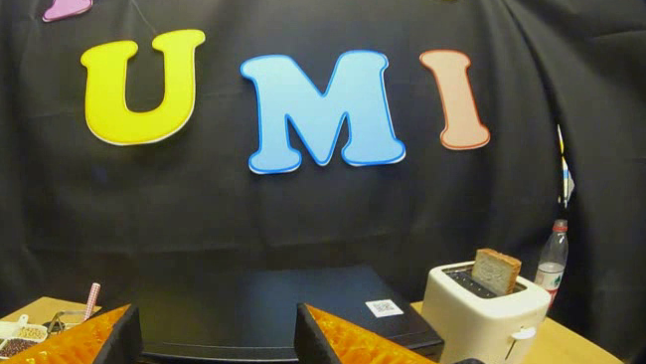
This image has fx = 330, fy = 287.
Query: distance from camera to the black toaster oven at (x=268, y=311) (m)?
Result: 0.294 m
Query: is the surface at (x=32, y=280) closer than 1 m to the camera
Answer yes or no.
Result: yes
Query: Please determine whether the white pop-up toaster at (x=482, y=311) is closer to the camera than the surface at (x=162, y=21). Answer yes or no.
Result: yes
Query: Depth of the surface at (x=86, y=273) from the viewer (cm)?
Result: 59.7 cm
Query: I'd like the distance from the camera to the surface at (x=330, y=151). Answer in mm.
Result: 725 mm
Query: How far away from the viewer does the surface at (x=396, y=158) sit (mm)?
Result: 755 mm
